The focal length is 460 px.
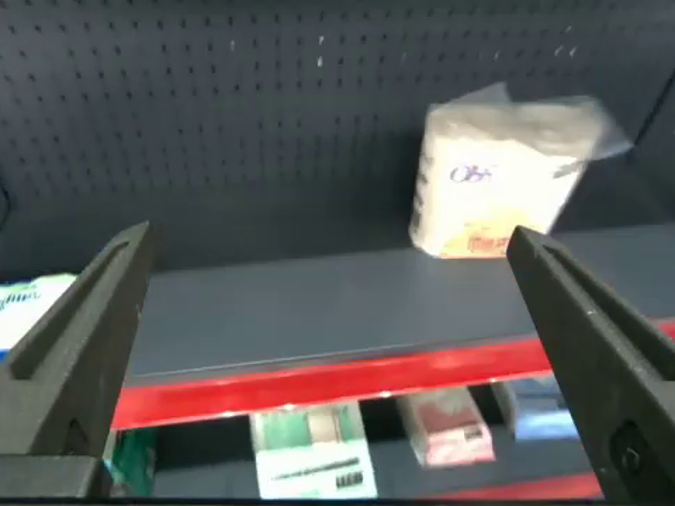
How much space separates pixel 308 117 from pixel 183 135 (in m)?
0.159

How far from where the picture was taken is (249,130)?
580 mm

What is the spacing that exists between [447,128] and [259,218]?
0.827ft

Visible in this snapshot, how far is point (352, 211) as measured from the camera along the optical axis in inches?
22.92

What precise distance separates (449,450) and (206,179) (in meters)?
0.550

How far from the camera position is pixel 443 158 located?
437 millimetres

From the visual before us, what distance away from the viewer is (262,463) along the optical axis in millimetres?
674

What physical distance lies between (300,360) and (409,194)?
293 mm

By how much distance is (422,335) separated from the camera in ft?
1.442

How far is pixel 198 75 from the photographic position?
0.524 m

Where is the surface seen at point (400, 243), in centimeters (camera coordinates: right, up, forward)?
(7.0, 1.1, 53.5)

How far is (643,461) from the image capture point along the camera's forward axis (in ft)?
0.270

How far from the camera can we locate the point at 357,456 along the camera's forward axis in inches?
27.43

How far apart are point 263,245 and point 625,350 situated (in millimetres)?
464

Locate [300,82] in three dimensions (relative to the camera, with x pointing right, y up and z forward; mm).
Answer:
(-46, 205, 555)

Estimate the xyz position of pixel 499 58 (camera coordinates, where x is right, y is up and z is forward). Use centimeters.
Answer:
(19.7, 23.8, 58.3)

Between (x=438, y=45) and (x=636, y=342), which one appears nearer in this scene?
(x=636, y=342)

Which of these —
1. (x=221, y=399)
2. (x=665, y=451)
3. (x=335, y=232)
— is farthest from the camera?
(x=335, y=232)

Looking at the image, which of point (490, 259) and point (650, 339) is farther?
point (490, 259)

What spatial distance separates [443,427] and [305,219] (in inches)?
16.66

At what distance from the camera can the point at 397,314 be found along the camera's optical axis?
0.457m

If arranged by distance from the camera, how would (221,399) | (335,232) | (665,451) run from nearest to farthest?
(665,451) < (221,399) < (335,232)
